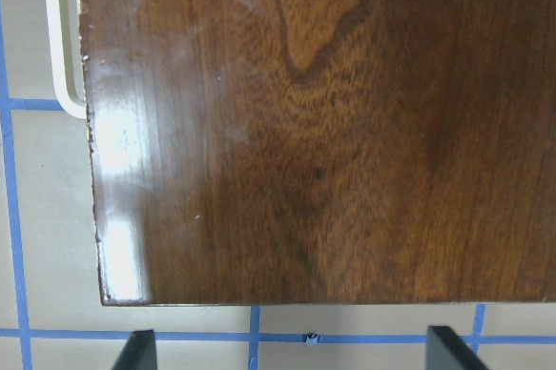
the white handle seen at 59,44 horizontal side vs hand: Left.
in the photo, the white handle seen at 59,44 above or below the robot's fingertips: Above.
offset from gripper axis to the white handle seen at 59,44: Left: 12.5cm; up: 12.4cm.
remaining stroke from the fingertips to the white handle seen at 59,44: 10.9cm.
